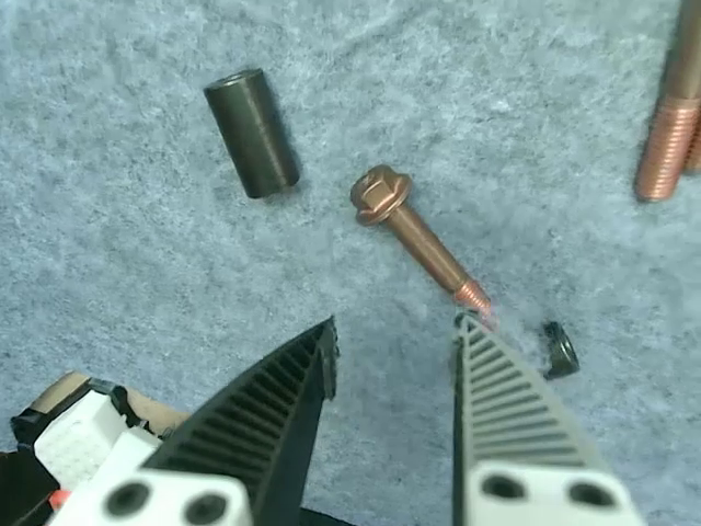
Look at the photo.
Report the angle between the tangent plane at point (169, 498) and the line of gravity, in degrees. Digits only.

12

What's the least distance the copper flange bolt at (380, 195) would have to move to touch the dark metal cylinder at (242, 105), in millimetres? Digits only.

16

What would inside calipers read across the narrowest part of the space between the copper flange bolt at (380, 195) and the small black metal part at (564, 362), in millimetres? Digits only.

21

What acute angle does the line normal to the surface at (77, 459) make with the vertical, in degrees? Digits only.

3

